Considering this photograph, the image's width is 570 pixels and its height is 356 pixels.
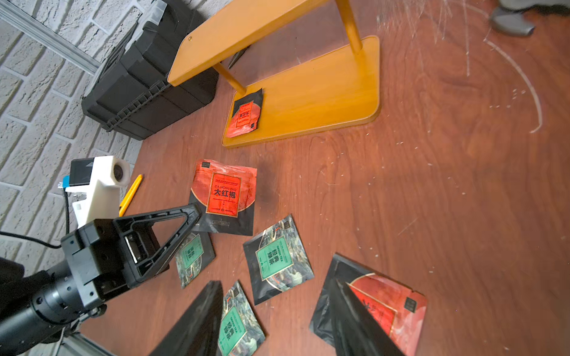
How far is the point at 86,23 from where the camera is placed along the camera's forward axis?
1.862ft

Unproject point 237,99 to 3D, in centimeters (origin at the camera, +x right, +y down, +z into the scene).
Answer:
(-10.6, -16.4, 45.2)

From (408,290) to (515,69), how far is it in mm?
230

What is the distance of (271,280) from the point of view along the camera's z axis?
0.874 feet

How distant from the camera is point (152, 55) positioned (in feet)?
1.361

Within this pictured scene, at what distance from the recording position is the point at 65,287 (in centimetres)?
17.4

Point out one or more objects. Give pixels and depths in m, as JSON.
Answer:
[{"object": "toolbox", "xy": [145, 82], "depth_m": 0.470}, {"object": "translucent yellow-orange two-tier shelf", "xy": [325, 101], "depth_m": 0.314}, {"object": "red bag", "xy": [244, 115], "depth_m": 0.405}]

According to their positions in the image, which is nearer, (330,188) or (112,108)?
(330,188)

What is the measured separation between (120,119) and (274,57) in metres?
0.488

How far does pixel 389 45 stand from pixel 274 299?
1.190 ft

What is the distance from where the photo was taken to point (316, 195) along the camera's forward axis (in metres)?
0.279

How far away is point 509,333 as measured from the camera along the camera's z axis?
0.524 ft

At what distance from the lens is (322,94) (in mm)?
323

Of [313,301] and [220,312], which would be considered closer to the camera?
[220,312]

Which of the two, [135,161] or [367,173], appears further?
[135,161]

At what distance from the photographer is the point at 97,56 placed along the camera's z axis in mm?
658

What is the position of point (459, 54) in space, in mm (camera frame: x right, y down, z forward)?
(203, -134, 246)

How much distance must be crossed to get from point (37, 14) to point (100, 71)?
0.227m
